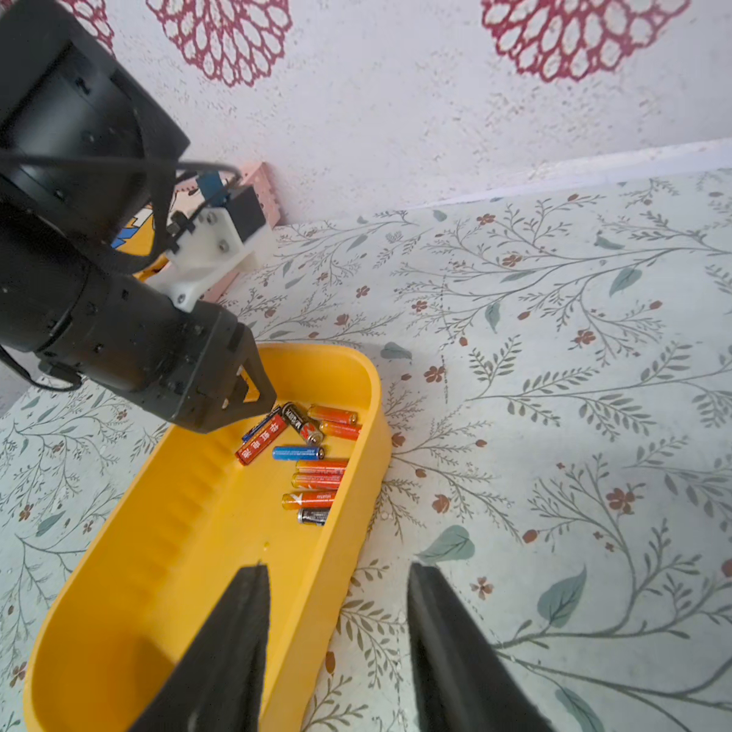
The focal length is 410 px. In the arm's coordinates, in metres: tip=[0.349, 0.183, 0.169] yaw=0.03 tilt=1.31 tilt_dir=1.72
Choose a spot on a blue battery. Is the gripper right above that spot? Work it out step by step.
Blue battery: pixel (282, 453)
Spot straight below the gripper: (472, 717)
Offset right in the picture ≈ -0.110 m
Offset up in the picture ≈ 0.156 m
Picture right, in the arm's axes = (cos(yaw), sin(yaw)) = (cos(0.03), sin(0.03)) = (1.000, 0.030)
Picture up, in the arm's axes = (-sin(yaw), cos(yaw)) = (-0.030, 1.000)
Move = offset right × picture right + offset up × picture up = -0.110 × (1.000, 0.030) + 0.156 × (-0.030, 1.000) = (-0.115, 0.153) m
New position = tip + move = (0.349, 0.183) + (-0.115, 0.153) = (0.234, 0.336) m
Distance to move = √((-0.115)² + 0.153²) = 0.191 m
Lined up (within 0.02 m)? 0.191 ≥ 0.02, so no
